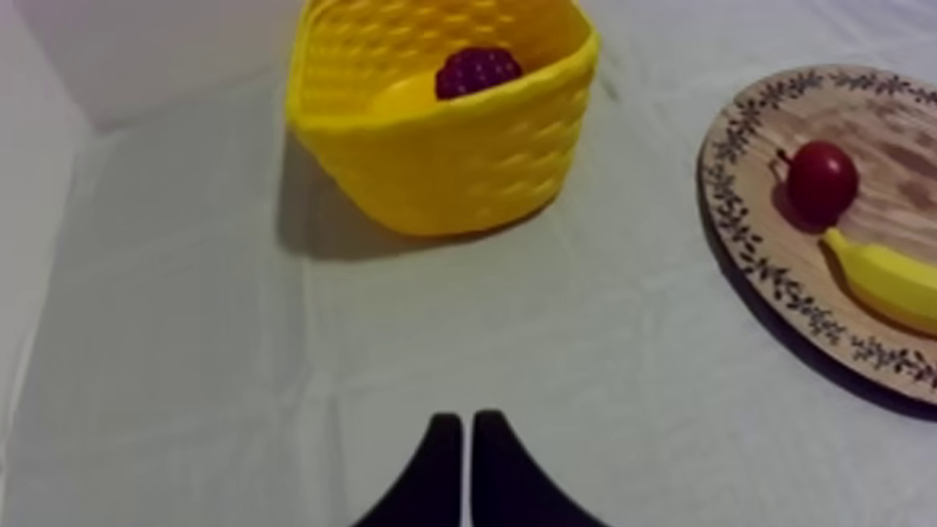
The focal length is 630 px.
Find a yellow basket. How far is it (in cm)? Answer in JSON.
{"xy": [458, 159], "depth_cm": 34.2}
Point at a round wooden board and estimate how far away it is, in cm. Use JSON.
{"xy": [894, 151], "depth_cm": 37.7}
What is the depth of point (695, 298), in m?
0.347
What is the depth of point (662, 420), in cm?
30.7
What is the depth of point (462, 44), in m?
0.510
